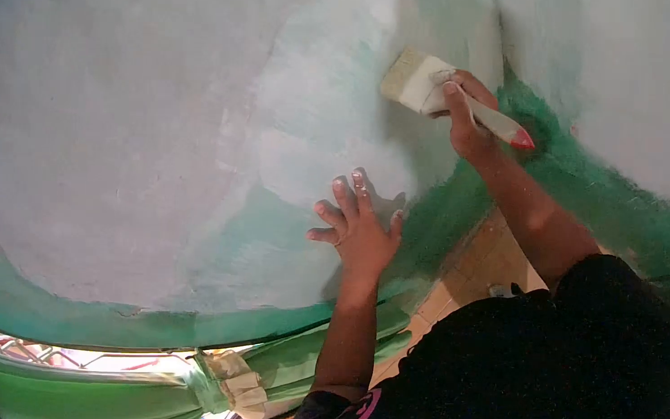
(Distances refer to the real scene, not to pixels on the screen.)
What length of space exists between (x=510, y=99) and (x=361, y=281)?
647 millimetres

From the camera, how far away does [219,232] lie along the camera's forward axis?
0.281 metres

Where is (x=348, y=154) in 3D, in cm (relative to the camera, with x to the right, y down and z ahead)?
(1.7, -7.2, 35.6)

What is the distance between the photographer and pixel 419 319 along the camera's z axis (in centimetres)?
130.4

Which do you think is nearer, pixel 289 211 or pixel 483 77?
pixel 289 211

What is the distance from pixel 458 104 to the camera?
0.827ft

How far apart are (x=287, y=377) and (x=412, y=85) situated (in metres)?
0.555

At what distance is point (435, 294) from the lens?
1.385 meters

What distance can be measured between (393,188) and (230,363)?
421 mm

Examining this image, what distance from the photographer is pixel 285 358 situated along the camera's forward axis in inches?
18.95

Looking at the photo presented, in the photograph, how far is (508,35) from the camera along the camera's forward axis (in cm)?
40.4

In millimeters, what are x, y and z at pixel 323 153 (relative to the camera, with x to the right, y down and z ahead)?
(-14, -67, 325)

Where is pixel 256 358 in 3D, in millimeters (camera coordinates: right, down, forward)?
(-152, 275, 450)

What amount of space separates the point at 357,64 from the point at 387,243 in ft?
0.815

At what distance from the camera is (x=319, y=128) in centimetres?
29.8

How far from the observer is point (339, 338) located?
0.381 metres

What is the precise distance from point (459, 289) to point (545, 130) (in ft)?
3.106

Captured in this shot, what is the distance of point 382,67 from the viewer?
0.979ft

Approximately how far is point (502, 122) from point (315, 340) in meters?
0.519
